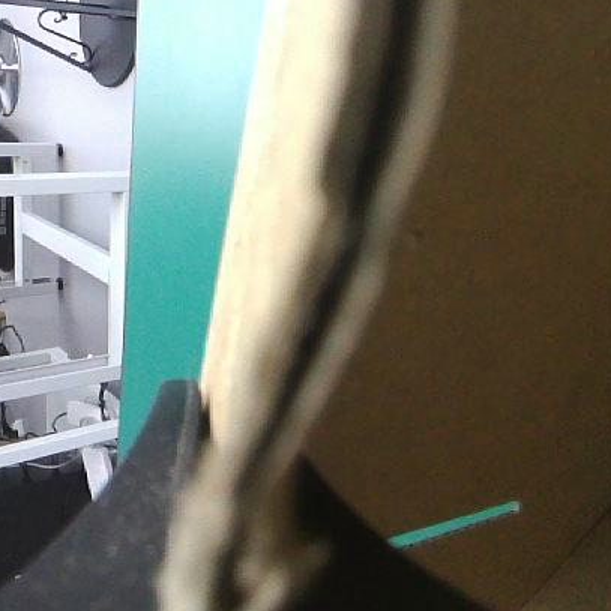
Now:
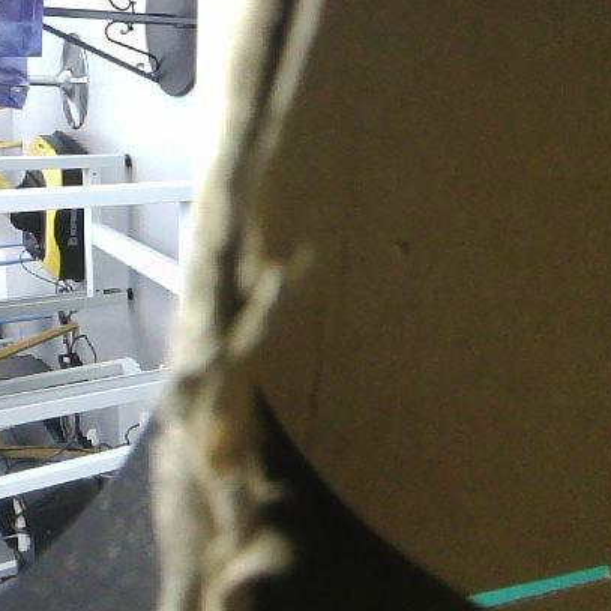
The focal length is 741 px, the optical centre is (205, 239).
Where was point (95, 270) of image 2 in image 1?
[24, 260]
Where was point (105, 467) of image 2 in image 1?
[31, 456]
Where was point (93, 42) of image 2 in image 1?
[26, 30]
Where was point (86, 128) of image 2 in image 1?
[16, 115]
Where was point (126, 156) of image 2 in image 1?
[58, 145]
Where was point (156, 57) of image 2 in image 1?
[90, 47]
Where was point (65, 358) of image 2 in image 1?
out of view
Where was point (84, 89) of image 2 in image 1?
[16, 76]
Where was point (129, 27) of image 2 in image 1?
[63, 16]
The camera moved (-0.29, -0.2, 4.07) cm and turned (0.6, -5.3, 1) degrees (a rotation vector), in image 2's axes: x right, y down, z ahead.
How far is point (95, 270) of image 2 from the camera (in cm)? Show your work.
In image 1: (24, 260)
Lens distortion: small
Corrected for the turn = (24, 260) rotated by (-0.6, 5.3, -1) degrees = (96, 270)
Shift in x = 96 - 95 = 1 px, too small to triangulate
Depth ≈ 287.1 cm
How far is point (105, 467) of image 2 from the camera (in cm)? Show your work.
In image 1: (31, 456)
Lens distortion: small
Corrected for the turn = (31, 456) rotated by (-0.6, 5.3, -1) degrees = (105, 463)
Shift in y = 463 - 467 = -4 px, too small to triangulate
Depth ≈ 191.0 cm
